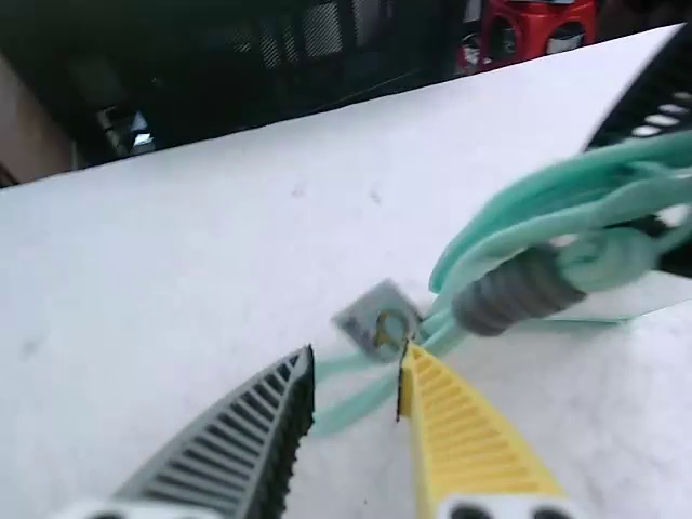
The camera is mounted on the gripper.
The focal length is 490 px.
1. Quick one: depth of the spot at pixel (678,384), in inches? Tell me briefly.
From where the picture was taken, the spot at pixel (678,384) is about 10.0 in away.
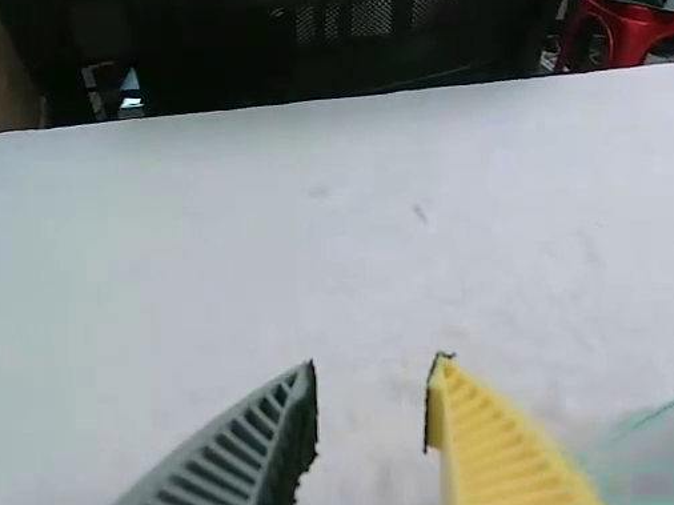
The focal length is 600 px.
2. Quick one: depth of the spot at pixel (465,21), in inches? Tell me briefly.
From where the picture was taken, the spot at pixel (465,21) is about 23.6 in away.
